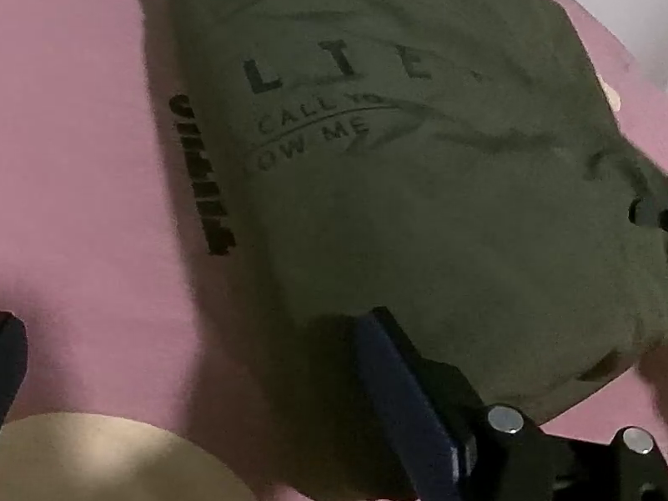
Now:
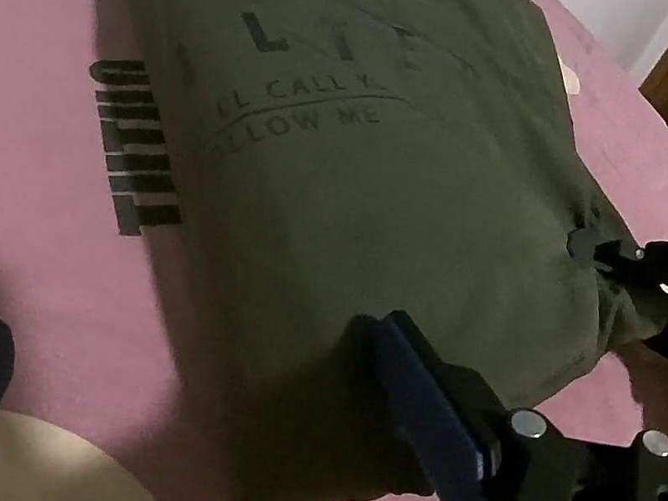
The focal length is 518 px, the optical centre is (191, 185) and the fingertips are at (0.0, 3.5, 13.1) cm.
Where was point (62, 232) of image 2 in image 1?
[143, 247]
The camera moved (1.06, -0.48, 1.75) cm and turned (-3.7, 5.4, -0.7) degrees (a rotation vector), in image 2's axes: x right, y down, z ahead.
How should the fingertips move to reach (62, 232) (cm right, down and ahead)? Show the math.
Match in image 1: (143, 247)
Lens distortion: too large to triangulate
Depth ≈ 18.1 cm
Right of the camera = (x − centre x) × depth ÷ focal length = (62 − 191) × 18.1 ÷ 518 = -4.5 cm
Down from the camera = (y − centre y) × depth ÷ focal length = (232 − 185) × 18.1 ÷ 518 = 1.6 cm
Offset = (right, down, depth) − fingertips = (-4.5, 1.6, 18.1) − (0.0, 3.5, 13.1) = (-4.5, -1.9, 5.0) cm
If I closed now, would that point be between the fingertips? no
